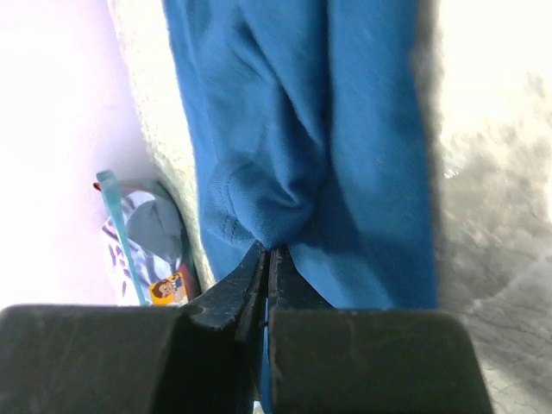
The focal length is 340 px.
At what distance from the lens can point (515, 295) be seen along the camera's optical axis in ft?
0.304

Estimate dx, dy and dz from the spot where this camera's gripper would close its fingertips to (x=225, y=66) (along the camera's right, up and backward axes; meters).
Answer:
(-0.021, 0.082, -0.005)

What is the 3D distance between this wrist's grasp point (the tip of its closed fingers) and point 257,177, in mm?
32

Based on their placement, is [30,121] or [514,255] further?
[30,121]

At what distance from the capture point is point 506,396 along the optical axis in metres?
0.105

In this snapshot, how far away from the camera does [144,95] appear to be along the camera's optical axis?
455mm

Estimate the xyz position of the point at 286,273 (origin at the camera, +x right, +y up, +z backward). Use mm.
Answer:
(1, -20, -101)

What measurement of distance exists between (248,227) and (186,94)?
13.4 centimetres

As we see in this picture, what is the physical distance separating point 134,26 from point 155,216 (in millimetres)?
233

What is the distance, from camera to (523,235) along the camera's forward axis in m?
0.086

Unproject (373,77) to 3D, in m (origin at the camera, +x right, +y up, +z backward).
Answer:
(0.027, 0.038, -0.101)

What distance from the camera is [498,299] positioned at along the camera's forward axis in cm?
9.8

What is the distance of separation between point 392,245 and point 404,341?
0.299ft

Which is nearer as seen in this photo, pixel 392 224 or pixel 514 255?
pixel 514 255

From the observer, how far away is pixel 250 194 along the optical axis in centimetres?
14.7

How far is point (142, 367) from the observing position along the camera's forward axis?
0.099 feet

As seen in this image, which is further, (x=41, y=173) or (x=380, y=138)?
(x=41, y=173)

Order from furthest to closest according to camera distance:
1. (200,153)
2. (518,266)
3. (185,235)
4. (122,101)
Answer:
(122,101), (185,235), (200,153), (518,266)

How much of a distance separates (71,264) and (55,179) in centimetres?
15.9

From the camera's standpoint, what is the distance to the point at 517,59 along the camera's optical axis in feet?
0.249

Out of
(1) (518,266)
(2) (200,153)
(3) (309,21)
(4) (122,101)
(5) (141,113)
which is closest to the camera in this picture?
(1) (518,266)

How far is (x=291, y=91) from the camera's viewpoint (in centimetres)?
12.7

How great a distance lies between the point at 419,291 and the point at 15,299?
2.307 ft

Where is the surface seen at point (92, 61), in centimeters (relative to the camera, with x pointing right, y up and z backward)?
(-30.3, 22.9, -53.4)

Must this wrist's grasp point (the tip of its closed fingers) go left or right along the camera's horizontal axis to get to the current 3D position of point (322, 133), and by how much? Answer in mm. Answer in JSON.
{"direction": "right", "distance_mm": 20}

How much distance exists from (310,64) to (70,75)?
554 millimetres

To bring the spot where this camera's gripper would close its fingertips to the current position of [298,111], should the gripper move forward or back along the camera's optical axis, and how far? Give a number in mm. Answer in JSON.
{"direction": "back", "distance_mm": 19}
